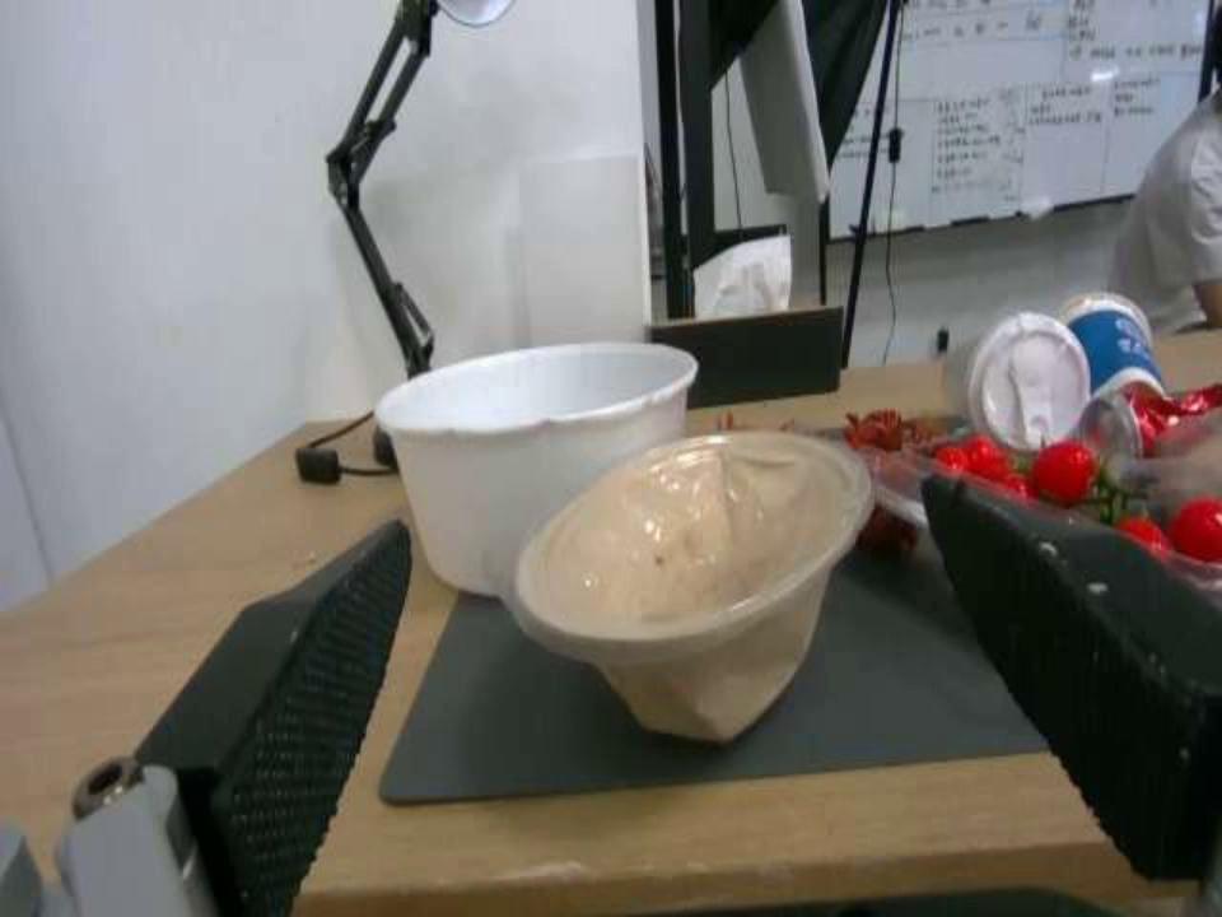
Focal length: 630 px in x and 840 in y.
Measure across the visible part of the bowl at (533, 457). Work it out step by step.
True size ≈ 17.4 cm
Opposite edges: (409, 501), (685, 405)
Apparent size = sqrt((685 - 409)^2 + (501 - 405)^2) = 292 px
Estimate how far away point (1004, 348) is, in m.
0.47
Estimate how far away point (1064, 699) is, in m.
0.08
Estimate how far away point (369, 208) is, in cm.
78.5
